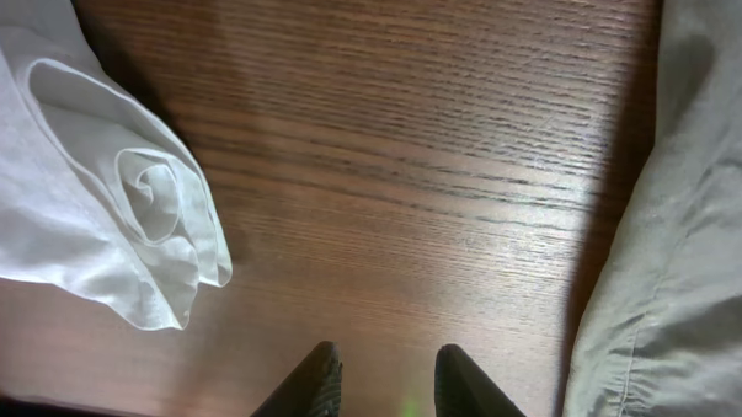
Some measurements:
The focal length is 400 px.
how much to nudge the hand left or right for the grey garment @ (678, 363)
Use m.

right 0.139 metres

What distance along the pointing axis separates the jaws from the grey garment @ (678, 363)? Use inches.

roughly 2.8 inches

